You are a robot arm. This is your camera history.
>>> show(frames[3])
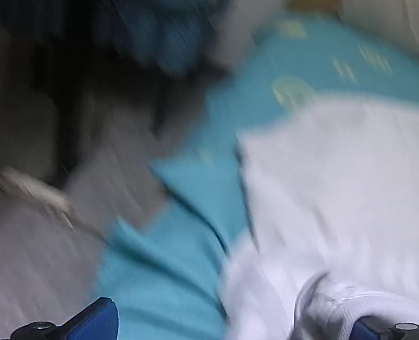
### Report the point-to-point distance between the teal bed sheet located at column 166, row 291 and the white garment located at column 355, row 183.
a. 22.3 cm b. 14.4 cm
a. 22.3 cm

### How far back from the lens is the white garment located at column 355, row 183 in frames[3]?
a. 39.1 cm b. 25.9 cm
a. 39.1 cm

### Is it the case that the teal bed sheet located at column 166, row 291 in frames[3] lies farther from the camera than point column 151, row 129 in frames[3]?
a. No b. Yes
a. No

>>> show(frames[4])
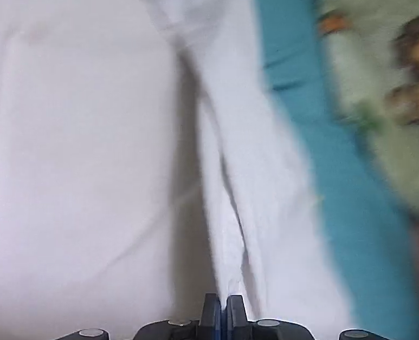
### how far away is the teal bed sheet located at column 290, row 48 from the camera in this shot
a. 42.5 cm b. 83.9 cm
a. 42.5 cm

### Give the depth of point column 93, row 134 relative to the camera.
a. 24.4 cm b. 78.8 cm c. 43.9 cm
a. 24.4 cm

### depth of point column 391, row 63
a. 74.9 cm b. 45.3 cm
b. 45.3 cm

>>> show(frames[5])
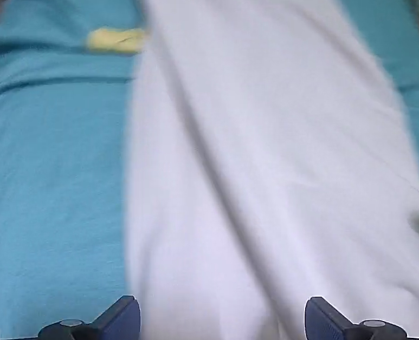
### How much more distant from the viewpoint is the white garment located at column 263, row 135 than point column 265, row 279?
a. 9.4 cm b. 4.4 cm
b. 4.4 cm

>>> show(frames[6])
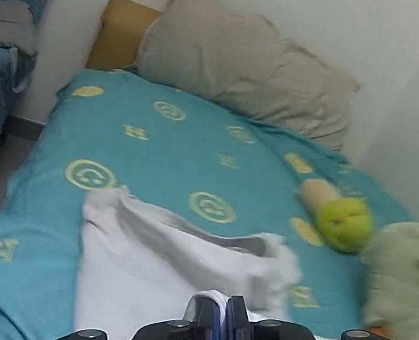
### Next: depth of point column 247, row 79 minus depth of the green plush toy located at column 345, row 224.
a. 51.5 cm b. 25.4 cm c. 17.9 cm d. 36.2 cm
d. 36.2 cm

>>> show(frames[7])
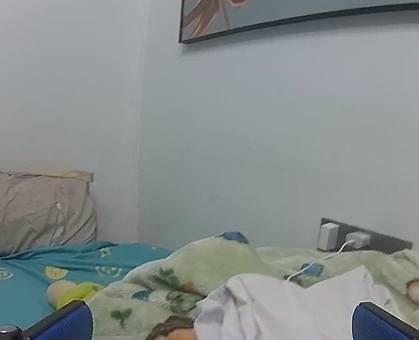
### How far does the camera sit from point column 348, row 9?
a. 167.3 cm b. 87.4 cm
b. 87.4 cm

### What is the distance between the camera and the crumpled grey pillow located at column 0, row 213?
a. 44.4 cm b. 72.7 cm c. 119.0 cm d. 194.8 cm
c. 119.0 cm

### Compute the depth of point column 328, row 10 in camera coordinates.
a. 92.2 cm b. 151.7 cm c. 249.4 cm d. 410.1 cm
a. 92.2 cm

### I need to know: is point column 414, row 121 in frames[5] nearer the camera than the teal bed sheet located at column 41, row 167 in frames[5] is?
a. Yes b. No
b. No

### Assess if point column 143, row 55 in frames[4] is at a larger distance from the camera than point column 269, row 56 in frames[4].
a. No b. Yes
a. No

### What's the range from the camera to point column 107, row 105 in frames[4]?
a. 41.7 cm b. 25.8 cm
b. 25.8 cm

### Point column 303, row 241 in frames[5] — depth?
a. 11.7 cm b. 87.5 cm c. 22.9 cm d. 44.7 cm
c. 22.9 cm

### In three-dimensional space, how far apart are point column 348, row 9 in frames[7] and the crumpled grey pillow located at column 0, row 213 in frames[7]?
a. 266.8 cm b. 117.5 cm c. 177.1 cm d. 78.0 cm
b. 117.5 cm

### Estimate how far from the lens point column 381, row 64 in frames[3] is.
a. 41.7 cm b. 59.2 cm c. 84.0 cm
c. 84.0 cm

